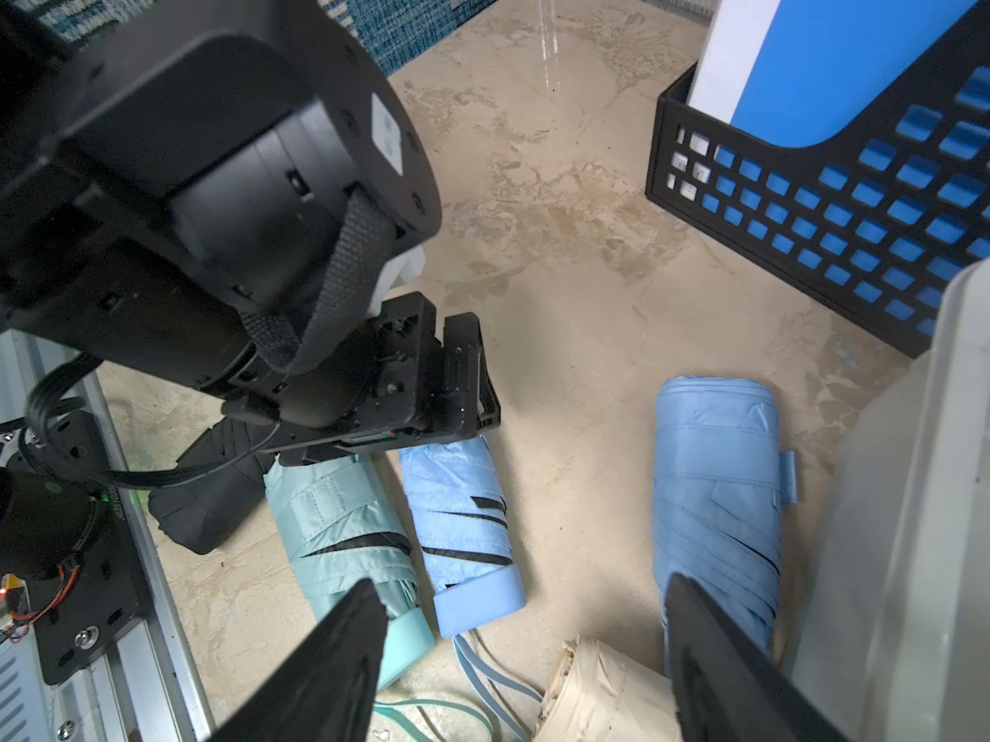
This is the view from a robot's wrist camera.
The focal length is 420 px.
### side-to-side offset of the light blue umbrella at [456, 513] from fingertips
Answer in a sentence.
With respect to the gripper tips, the lateral displacement of the light blue umbrella at [456, 513] is 4.3 cm left.

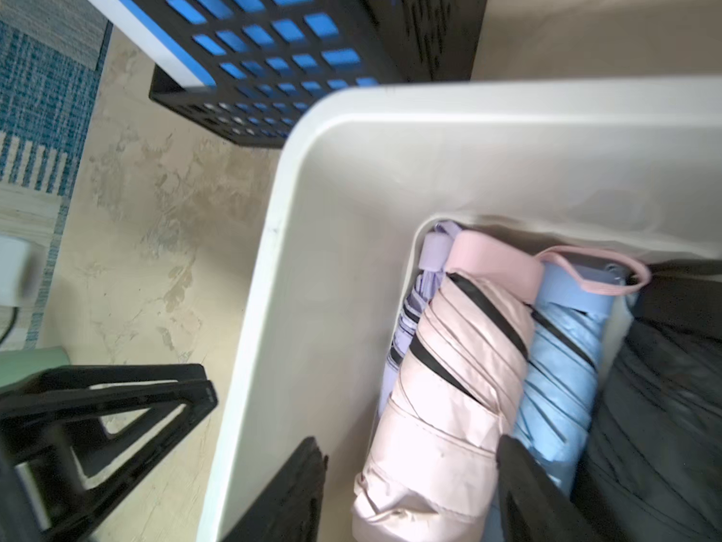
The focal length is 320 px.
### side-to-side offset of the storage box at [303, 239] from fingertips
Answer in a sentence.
With respect to the gripper tips, the lateral displacement of the storage box at [303, 239] is 4.5 cm left.

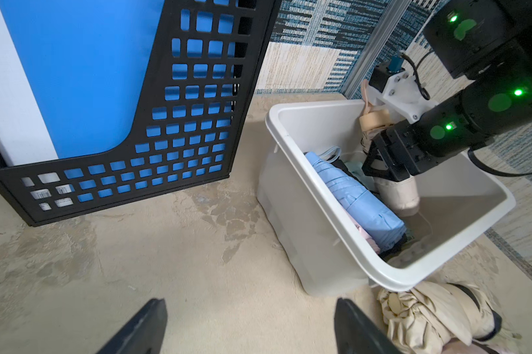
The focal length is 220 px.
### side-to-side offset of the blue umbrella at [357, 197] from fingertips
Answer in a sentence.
With respect to the gripper tips, the lateral displacement of the blue umbrella at [357, 197] is 13.4 cm right.

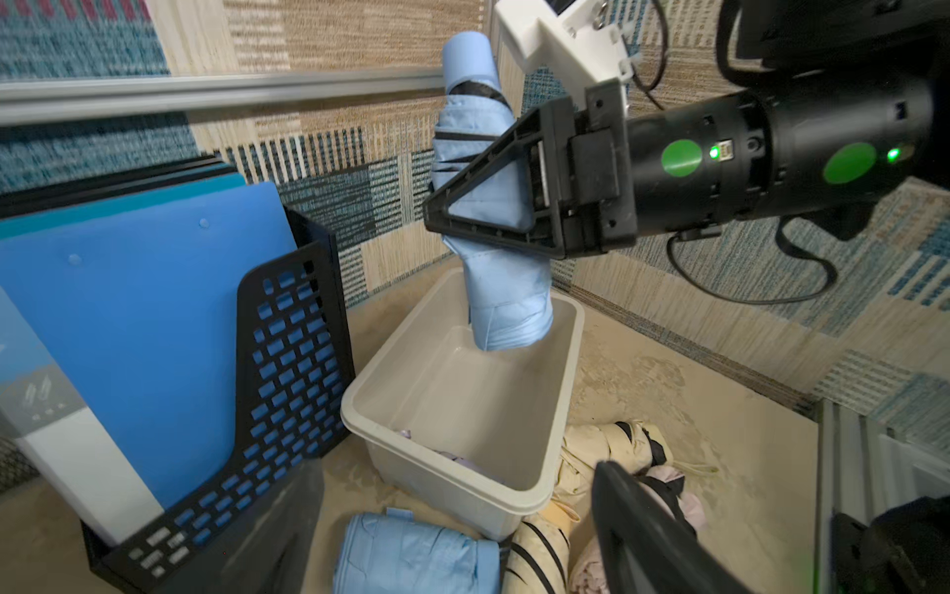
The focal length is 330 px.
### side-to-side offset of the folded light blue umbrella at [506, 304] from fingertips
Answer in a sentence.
With respect to the gripper tips, the lateral displacement of the folded light blue umbrella at [506, 304] is 2.7 cm right.

